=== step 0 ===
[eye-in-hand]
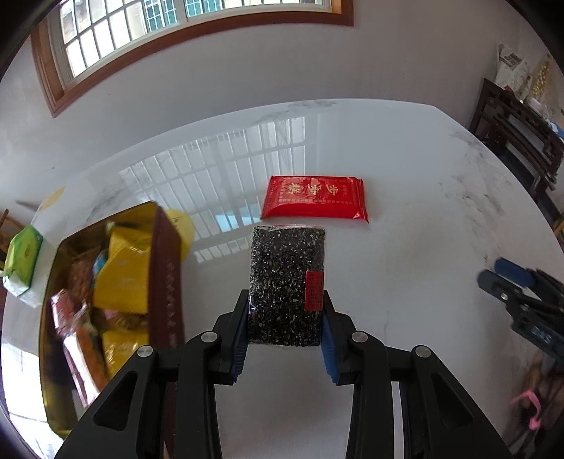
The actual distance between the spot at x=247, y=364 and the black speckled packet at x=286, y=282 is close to 9 cm.
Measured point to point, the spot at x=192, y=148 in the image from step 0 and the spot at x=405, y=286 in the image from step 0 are 37 cm apart.
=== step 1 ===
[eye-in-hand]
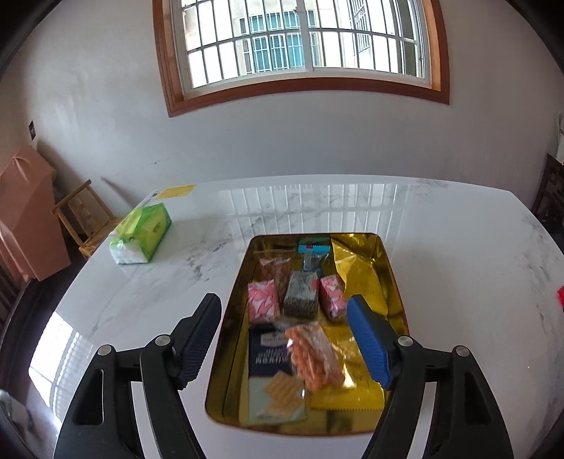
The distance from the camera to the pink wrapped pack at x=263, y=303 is 22 cm.
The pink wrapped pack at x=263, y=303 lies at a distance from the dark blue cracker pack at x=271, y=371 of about 7 cm.
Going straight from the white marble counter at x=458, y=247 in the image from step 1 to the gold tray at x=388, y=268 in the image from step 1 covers 20 cm.
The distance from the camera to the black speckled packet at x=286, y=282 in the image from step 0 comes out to 9 cm.
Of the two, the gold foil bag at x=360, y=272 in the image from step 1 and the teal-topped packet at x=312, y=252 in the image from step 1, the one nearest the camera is the gold foil bag.
